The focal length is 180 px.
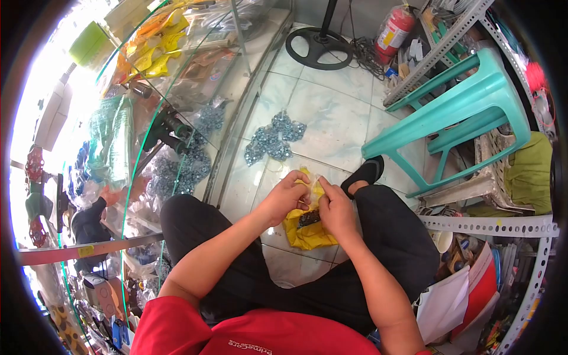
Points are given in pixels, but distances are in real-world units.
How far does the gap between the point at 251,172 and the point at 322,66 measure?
0.69 metres

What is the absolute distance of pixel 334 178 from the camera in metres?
0.76

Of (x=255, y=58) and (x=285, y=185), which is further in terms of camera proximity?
(x=255, y=58)

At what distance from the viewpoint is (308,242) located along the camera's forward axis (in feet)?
2.07

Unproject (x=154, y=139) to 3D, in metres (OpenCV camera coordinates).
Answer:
(-0.385, -0.118, 0.404)

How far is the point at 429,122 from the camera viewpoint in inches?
16.48

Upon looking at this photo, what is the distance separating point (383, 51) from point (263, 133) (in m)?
0.91

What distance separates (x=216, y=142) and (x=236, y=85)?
264 mm

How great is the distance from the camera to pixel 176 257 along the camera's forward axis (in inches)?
13.31

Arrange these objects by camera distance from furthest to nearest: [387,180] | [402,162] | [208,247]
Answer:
[387,180] > [402,162] > [208,247]

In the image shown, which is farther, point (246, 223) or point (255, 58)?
point (255, 58)

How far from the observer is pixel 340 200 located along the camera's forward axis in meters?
0.36

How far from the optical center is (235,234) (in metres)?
0.32

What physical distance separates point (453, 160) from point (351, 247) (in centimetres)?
107.9

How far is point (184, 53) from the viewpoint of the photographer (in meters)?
0.43

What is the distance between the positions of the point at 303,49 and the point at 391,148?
0.76 metres

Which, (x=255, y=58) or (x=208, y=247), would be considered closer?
(x=208, y=247)

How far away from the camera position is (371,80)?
865 mm

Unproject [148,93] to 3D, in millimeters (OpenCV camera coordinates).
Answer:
(-297, -183, 264)

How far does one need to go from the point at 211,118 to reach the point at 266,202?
0.43 meters

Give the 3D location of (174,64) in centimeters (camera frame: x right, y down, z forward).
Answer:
(-24.9, -25.0, 27.2)

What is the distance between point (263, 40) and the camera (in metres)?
0.71

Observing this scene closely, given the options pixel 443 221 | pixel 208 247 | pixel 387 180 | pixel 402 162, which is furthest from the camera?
pixel 387 180
